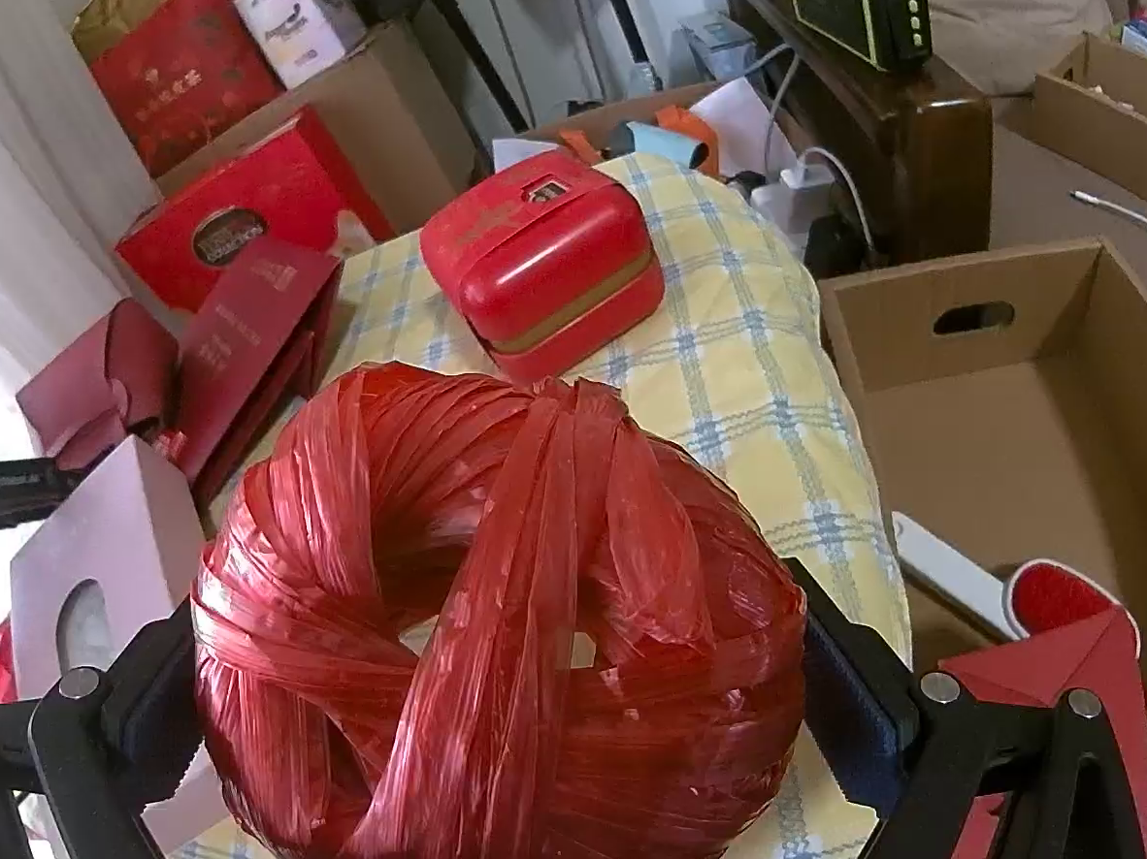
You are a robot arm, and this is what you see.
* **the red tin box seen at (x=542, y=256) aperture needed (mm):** 77
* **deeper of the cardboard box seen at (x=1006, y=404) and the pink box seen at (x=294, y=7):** pink box
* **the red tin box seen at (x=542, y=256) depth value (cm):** 21
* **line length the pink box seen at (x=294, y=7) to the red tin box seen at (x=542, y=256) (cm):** 63
